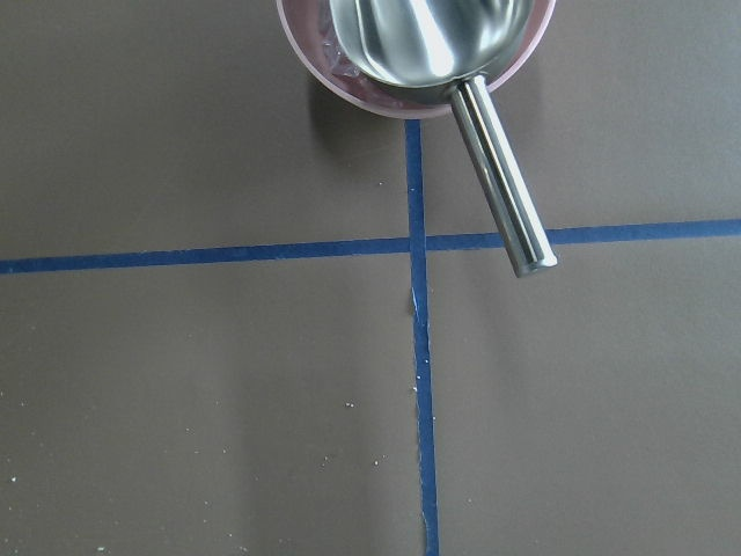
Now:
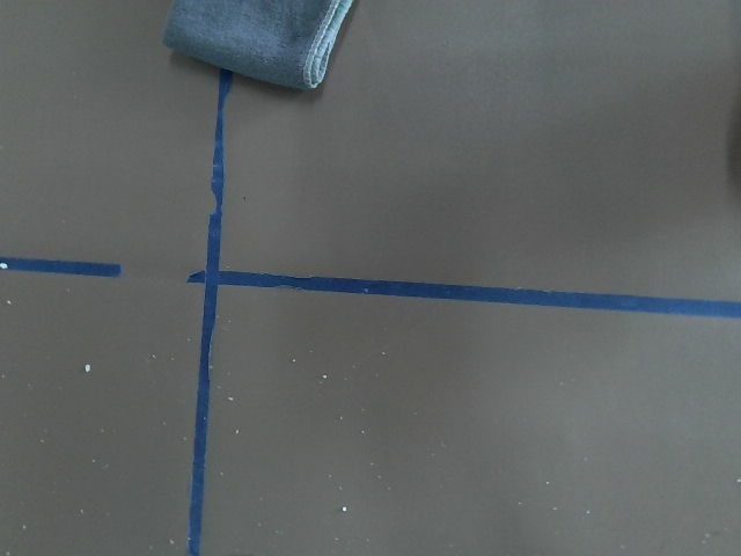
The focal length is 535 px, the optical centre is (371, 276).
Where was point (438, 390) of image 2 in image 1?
[84, 356]
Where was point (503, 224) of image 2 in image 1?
[124, 192]
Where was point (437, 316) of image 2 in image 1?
[76, 286]
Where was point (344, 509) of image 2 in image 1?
[13, 479]
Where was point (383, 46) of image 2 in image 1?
[4, 35]
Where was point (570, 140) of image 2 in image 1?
[174, 108]
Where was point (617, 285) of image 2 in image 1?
[228, 238]
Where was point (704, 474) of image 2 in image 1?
[318, 402]
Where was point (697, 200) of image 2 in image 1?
[287, 153]
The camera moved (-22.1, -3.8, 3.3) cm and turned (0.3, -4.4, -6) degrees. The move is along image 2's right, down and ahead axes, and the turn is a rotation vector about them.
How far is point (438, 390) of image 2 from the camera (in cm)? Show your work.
Match in image 1: (84, 356)
Lens distortion: small
With the camera's turn undone = (84, 356) rotated by (-0.3, 4.4, 6) degrees = (128, 329)
Shift in x = 128 - 438 = -310 px
Pixels from centre = 128 - 371 = -243 px
Depth = (focal length * move right - pixels from centre * move ahead) / shift = (535 * (-22.1) - (-243) * 3.3) / (-310) = (-11823.5 - (-801.9)) / (-310) = -11021.6 / (-310) = 35.6 cm
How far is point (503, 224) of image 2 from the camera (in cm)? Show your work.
Match in image 1: (124, 192)
Lens distortion: small
With the camera's turn undone = (124, 192) rotated by (-0.3, 4.4, 6) degrees = (182, 175)
Shift in x = 182 - 503 = -321 px
Pixels from centre = 182 - 371 = -189 px
Depth = (focal length * move right - pixels from centre * move ahead) / shift = (535 * (-22.1) - (-189) * 3.3) / (-321) = (-11823.5 - (-623.7)) / (-321) = -11199.8 / (-321) = 34.9 cm
